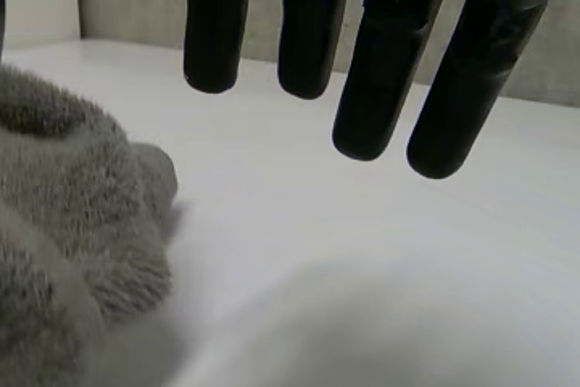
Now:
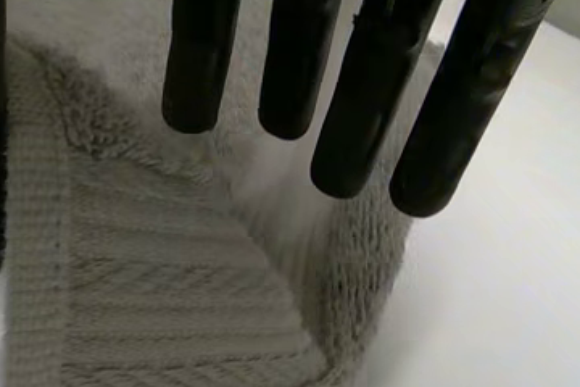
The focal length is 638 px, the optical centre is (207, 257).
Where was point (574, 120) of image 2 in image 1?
out of view
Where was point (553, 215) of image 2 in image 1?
out of view
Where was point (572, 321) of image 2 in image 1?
out of view
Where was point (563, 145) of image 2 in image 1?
out of view
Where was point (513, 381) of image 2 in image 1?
out of view
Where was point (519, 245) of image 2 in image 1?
out of view
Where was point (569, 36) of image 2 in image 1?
out of view
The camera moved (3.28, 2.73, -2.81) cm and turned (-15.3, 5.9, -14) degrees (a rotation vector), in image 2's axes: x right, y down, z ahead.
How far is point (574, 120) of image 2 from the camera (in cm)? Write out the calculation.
Same point in image 1: out of view, so can't triangulate
Depth by eye ≈ 43.2 cm
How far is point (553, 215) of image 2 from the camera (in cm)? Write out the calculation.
Same point in image 1: out of view, so can't triangulate
Depth by eye ≈ 34.2 cm
